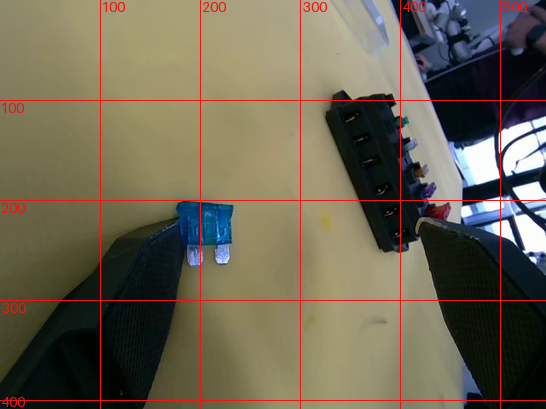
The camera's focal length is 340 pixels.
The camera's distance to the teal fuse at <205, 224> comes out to 0.098 m.
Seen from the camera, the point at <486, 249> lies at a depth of 0.070 m.
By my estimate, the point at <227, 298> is 0.096 m from the camera.
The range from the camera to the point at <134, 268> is 0.065 m.
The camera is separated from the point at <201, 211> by 0.098 m.
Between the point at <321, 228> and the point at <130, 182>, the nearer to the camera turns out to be the point at <130, 182>.
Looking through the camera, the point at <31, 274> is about 0.063 m away.
